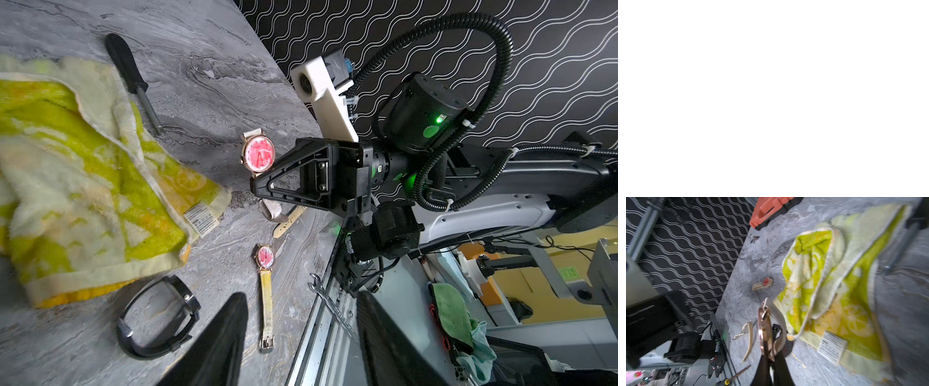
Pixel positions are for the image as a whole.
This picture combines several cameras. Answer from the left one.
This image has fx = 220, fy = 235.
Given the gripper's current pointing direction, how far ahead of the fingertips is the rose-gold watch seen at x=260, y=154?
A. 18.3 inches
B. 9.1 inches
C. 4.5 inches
C
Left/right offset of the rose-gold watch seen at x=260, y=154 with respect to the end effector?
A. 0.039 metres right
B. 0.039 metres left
B
